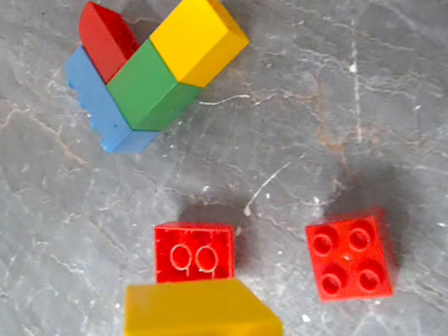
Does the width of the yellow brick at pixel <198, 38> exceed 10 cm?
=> no
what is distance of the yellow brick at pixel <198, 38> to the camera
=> 24.7 cm
